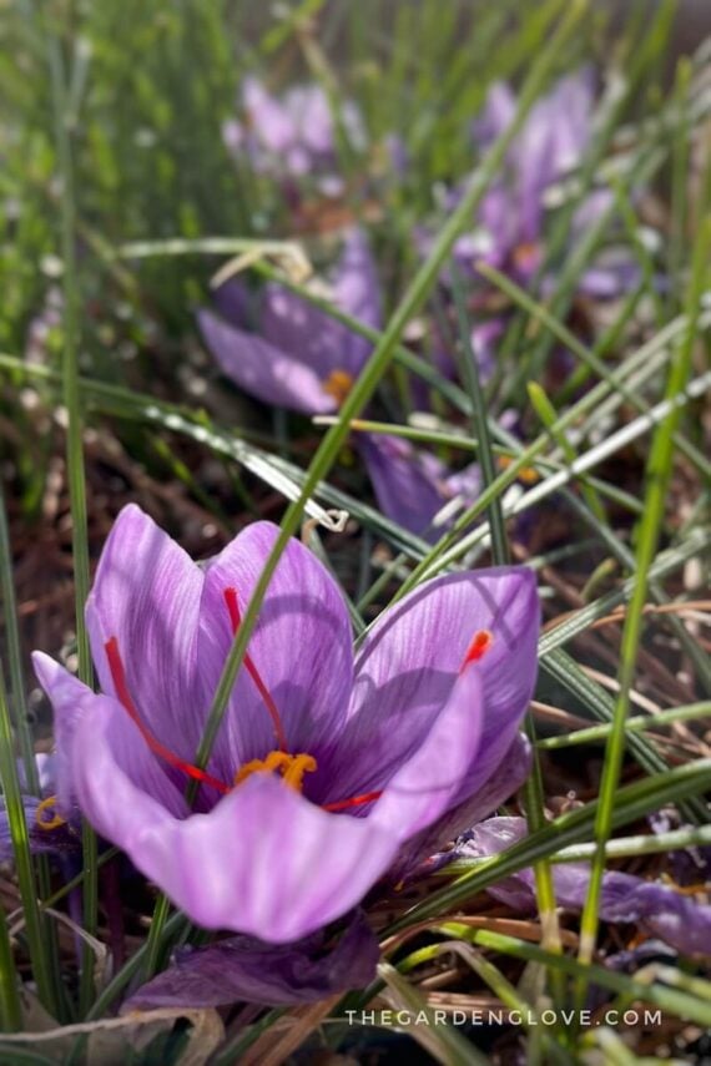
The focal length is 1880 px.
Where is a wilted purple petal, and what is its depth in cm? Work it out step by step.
Position in the image: (265, 970)
Edges: (125, 1005), (377, 955)
Apparent size = sqrt((377 - 125)^2 + (1005 - 955)^2) = 257 px
Actual size ≈ 2.7 cm
Depth = focal length * actual size / apparent size = 1880 * 2.7 / 257 = 19.8 cm
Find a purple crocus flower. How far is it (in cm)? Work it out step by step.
Position in the image: (286, 726)
Edges: (58, 737), (525, 707)
Apparent size = sqrt((525 - 58)^2 + (737 - 707)^2) = 468 px
Actual size ≈ 5.2 cm
Depth = focal length * actual size / apparent size = 1880 * 5.2 / 468 = 20.9 cm
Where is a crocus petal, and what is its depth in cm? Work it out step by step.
Position in the image: (233, 848)
Edges: (76, 791), (363, 893)
Apparent size = sqrt((363 - 76)^2 + (893 - 791)^2) = 305 px
Actual size ≈ 3.0 cm
Depth = focal length * actual size / apparent size = 1880 * 3.0 / 305 = 18.5 cm
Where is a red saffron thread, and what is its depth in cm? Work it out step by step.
Position in the image: (142, 726)
Edges: (104, 645), (223, 794)
Apparent size = sqrt((223 - 104)^2 + (794 - 645)^2) = 191 px
Actual size ≈ 2.1 cm
Depth = focal length * actual size / apparent size = 1880 * 2.1 / 191 = 20.7 cm
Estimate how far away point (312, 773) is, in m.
0.221
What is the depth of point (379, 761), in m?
0.216
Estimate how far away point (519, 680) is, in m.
0.204
